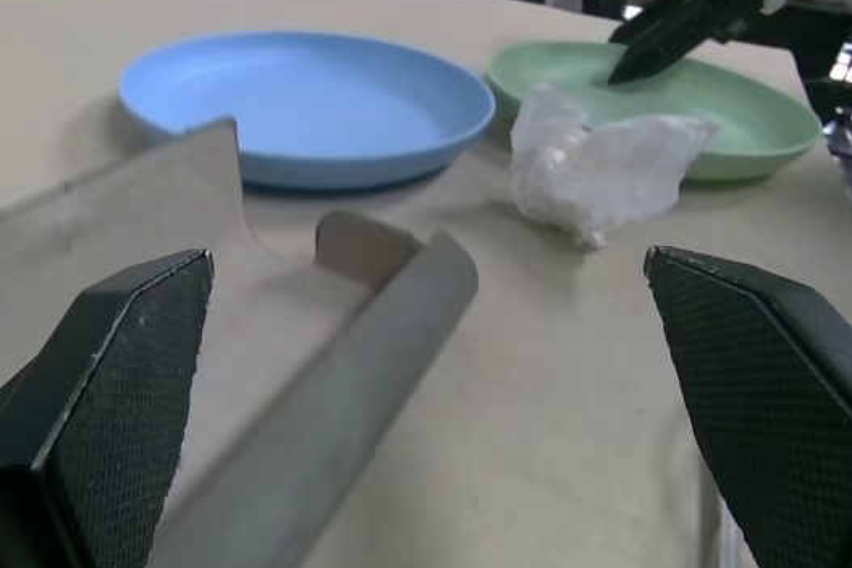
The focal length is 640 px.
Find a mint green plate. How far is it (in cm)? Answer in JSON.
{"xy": [768, 130], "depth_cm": 39.1}
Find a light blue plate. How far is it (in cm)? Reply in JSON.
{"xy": [413, 123], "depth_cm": 34.9}
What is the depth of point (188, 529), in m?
0.115
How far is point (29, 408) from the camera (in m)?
0.060
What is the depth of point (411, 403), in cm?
18.7
